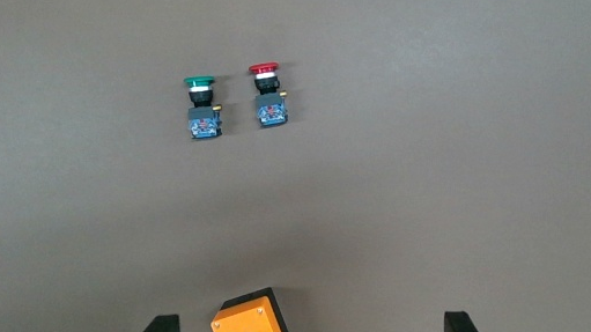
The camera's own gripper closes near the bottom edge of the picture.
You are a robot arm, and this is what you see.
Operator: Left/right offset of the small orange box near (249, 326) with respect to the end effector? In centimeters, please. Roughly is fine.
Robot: 10 to the left
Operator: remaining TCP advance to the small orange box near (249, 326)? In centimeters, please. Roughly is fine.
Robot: 38
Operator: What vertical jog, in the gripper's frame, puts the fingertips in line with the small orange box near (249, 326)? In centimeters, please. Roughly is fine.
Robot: 20 down
